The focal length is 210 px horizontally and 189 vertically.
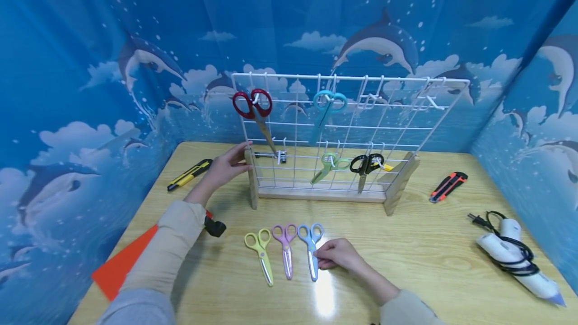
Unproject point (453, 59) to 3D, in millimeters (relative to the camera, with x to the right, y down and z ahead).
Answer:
(389, -272, 509)

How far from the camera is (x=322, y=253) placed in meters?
0.470

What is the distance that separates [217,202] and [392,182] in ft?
1.525

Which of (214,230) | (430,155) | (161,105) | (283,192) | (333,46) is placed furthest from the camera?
(430,155)

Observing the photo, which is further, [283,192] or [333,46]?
[283,192]

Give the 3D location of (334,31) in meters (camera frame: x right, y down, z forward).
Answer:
(0.097, -0.315, 0.463)

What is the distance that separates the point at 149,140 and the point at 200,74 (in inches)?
9.53

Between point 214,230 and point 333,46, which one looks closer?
point 214,230

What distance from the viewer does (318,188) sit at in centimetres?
58.4

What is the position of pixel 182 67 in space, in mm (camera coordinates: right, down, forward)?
(-282, -278, 562)

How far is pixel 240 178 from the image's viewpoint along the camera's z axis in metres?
0.636

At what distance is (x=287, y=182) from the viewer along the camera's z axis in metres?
0.582

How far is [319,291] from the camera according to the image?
445 millimetres

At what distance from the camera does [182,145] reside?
0.724 m

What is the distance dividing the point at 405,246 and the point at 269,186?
36.8 cm

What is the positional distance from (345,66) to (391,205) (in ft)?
1.300

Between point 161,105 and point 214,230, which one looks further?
point 161,105

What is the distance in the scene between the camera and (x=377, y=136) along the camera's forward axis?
690 millimetres

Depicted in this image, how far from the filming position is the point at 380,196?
1.851 ft

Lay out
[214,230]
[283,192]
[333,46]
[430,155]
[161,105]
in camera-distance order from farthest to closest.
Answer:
[430,155], [161,105], [283,192], [333,46], [214,230]

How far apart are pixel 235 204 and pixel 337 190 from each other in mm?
282

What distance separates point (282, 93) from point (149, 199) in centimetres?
49.5

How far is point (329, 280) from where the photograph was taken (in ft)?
1.504
